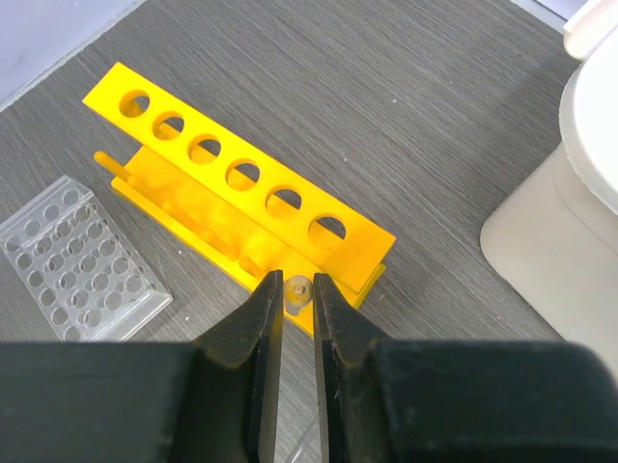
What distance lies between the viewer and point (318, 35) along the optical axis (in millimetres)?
366

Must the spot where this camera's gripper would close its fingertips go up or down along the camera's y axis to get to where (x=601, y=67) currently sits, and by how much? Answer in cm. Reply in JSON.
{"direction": "up", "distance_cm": 7.9}

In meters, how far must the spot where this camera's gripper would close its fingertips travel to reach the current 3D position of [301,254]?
0.068

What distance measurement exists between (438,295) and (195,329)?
193mm

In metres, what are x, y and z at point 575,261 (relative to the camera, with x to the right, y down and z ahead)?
(0.144, 0.014, 0.198)

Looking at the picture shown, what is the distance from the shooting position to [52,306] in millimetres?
284

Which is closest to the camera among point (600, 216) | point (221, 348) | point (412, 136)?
point (221, 348)

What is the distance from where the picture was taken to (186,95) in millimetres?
361

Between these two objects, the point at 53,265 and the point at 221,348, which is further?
the point at 53,265

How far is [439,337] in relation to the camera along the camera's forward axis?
284mm

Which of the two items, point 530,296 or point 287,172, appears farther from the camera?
point 530,296

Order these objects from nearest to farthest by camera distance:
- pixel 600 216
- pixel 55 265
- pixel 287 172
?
1. pixel 600 216
2. pixel 287 172
3. pixel 55 265

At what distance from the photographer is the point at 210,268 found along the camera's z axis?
314 mm

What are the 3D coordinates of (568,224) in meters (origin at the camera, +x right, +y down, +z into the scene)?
(0.129, -0.006, 0.183)

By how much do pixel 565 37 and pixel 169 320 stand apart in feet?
1.030

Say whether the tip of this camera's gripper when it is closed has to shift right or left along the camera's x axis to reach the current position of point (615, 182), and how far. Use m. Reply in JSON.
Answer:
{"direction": "right", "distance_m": 0.111}

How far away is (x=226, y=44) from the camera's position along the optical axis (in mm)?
373

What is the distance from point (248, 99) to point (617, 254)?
299mm

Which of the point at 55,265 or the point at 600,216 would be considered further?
the point at 55,265

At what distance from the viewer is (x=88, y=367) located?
0.033 metres

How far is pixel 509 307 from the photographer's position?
285mm

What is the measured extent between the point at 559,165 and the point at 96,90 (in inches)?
11.19

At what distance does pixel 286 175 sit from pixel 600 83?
0.152 meters

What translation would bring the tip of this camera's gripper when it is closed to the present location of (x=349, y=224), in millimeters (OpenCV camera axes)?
(28, -24, 69)

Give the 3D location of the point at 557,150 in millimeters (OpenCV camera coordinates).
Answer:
(118, -40, 175)

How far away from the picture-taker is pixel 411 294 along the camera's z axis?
29.4 cm

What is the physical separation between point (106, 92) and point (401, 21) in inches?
10.76
